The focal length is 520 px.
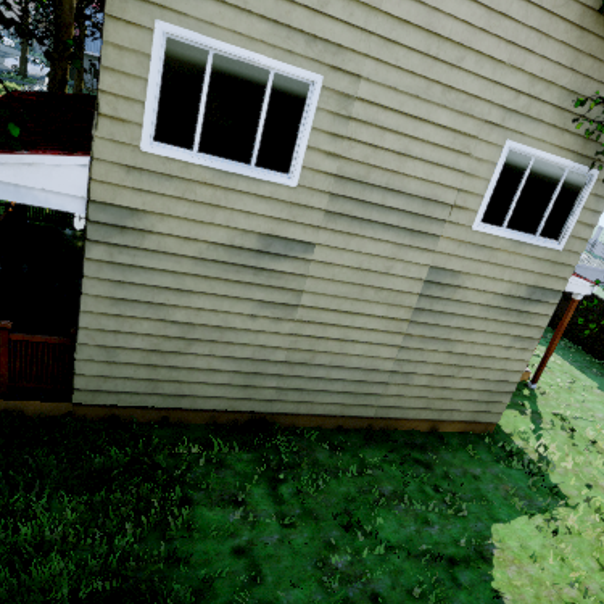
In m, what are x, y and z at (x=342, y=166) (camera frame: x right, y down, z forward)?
(0.58, -1.83, 7.29)

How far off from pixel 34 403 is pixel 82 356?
1014 millimetres

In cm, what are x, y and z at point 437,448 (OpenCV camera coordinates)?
(259, 281, 943)

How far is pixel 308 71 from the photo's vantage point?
6.69 m

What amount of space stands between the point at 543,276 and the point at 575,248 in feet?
2.39

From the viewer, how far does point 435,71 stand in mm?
7098

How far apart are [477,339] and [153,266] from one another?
18.8ft

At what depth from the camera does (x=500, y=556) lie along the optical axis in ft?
23.4

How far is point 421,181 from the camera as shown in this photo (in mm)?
7695

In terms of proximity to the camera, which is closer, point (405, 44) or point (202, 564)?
point (202, 564)

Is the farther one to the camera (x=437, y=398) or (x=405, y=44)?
(x=437, y=398)

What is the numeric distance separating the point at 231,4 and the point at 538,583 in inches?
333

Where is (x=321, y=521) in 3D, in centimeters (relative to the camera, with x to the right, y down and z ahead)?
(28, 310, 699)

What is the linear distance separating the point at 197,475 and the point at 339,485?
2.16m

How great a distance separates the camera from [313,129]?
700 cm

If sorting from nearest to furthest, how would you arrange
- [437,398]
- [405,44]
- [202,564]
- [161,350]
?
[202,564] → [405,44] → [161,350] → [437,398]

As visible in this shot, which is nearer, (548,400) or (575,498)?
(575,498)

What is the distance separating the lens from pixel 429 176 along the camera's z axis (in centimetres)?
769

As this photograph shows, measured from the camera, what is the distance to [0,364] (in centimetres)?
733

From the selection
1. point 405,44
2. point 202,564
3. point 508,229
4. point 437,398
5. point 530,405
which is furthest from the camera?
point 530,405

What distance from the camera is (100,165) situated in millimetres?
6518

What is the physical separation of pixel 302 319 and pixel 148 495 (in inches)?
131

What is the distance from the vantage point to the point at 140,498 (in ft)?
21.6
